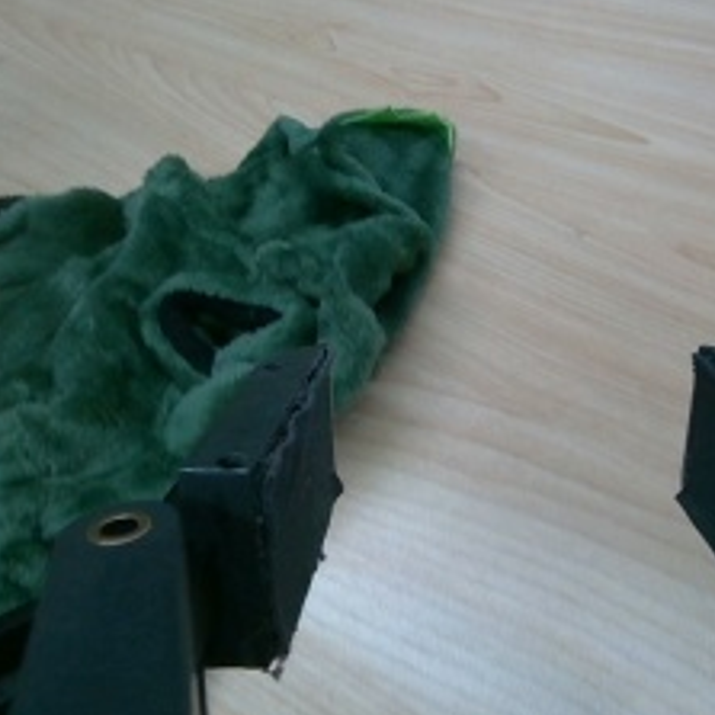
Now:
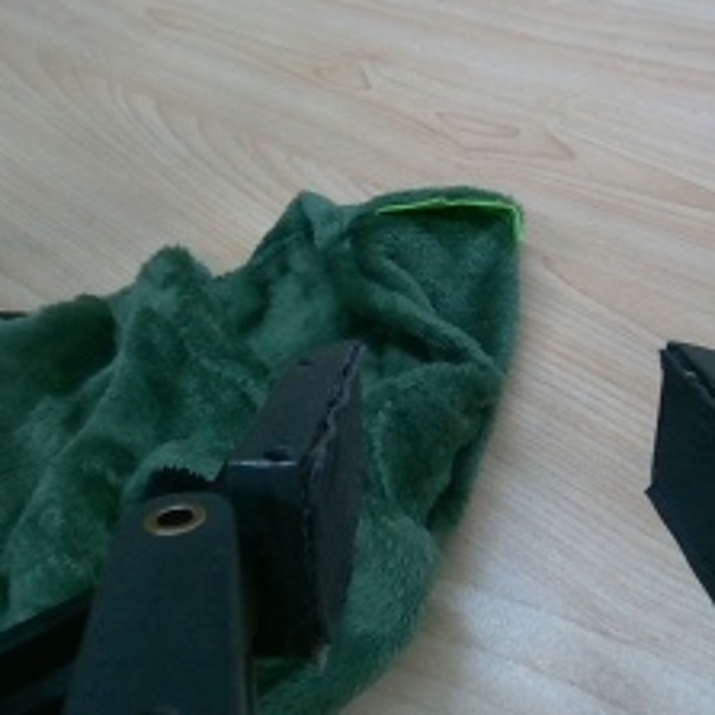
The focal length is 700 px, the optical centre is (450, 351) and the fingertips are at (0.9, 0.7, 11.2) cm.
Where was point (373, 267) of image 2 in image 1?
[337, 160]
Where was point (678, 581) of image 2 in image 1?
[564, 378]
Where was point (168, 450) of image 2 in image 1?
[177, 279]
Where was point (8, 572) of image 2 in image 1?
[50, 366]
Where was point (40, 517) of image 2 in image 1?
[76, 325]
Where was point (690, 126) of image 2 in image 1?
[593, 78]
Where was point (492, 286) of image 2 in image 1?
[429, 179]
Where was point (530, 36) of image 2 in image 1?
[469, 12]
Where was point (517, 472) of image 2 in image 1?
[444, 311]
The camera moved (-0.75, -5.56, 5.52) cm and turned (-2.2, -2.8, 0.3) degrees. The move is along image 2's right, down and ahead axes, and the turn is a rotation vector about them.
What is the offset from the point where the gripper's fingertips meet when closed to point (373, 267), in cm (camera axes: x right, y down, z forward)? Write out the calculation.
Same point in image 1: (337, 160)
Lens distortion: small
Corrected for the turn = (337, 160) rotated by (2.2, 2.8, -0.3) degrees = (370, 133)
Shift in y = 133 - 267 = -134 px
Pixels from centre = 133 - 351 = -218 px
Depth = (focal length * move down - pixels from centre * move ahead) / shift = (700 * (-5.56) - (-218) * 5.52) / (-134) = (-3892 - (-1203.36)) / (-134) = -2688.64 / (-134) = 20.1 cm
Right of the camera = (x - centre x) * depth / focal length = (373 - 450) * 20.1 / 700 = -2.2 cm
Down from the camera = (y - centre y) * depth / focal length = (267 - 351) * 20.1 / 700 = -2.4 cm
From the fingertips = (right, down, depth) - fingertips = (-2.2, -2.4, 20.1) - (0.9, 0.7, 11.2) = (-3.1, -3.1, 8.9) cm
If I closed now, would that point be between the fingertips? no
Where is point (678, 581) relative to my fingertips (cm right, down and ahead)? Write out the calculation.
Same point in image 1: (564, 378)
Lens distortion: small
Corrected for the turn = (564, 378) rotated by (2.2, 2.8, -0.3) degrees = (599, 351)
Shift in y = 351 - 581 = -230 px
Pixels from centre = 351 - 351 = 0 px
Depth = (focal length * move down - pixels from centre * move ahead) / shift = (700 * (-5.56) - 0 * 5.52) / (-230) = (-3892 - 0) / (-230) = -3892 / (-230) = 16.9 cm
Right of the camera = (x - centre x) * depth / focal length = (678 - 450) * 16.9 / 700 = 5.5 cm
Down from the camera = (y - centre y) * depth / focal length = (581 - 351) * 16.9 / 700 = 5.6 cm
From the fingertips = (right, down, depth) - fingertips = (5.5, 5.6, 16.9) - (0.9, 0.7, 11.2) = (4.6, 4.9, 5.7) cm
If I closed now, would that point be between the fingertips? no
